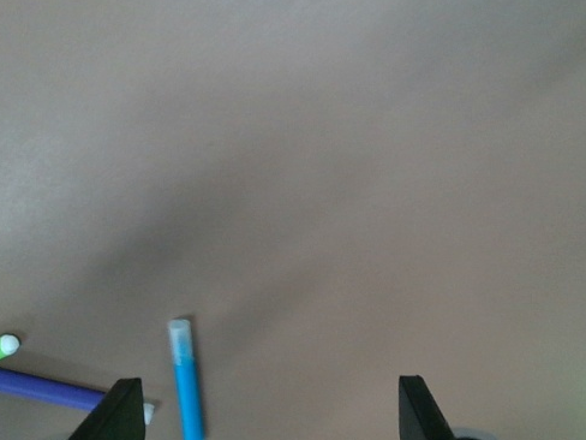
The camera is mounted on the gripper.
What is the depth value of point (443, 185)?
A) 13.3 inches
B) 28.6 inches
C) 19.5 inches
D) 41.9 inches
A
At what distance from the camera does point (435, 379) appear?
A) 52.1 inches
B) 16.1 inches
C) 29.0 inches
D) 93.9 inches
B
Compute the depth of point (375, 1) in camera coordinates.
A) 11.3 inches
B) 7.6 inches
A
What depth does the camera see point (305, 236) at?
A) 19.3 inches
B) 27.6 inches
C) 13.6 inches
C
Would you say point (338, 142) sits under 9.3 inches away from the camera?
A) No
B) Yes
A
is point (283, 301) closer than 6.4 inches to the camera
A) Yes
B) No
B
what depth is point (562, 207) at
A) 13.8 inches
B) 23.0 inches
A
